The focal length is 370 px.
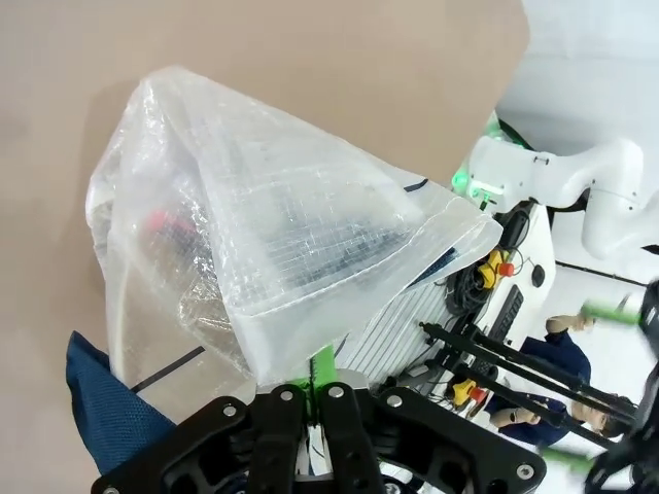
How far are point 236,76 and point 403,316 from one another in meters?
0.65

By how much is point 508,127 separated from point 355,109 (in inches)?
25.69

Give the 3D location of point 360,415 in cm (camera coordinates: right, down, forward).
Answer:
(0.9, 4.8, 10.2)

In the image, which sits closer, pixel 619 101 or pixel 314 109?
pixel 314 109

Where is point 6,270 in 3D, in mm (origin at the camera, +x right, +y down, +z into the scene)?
(-243, 14, 205)

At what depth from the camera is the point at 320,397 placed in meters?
0.10

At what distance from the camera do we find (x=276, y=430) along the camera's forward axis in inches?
3.50

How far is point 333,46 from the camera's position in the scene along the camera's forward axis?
1.036ft

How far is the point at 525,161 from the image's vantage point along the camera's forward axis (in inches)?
29.07

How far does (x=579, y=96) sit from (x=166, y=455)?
5.192 feet

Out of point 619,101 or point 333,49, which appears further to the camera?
point 619,101

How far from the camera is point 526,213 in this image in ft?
2.78

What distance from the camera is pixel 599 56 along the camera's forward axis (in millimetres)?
895

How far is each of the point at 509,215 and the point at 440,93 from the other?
0.53m

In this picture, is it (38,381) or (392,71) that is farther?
(392,71)

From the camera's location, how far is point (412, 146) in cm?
43.2

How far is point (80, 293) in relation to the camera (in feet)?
0.83
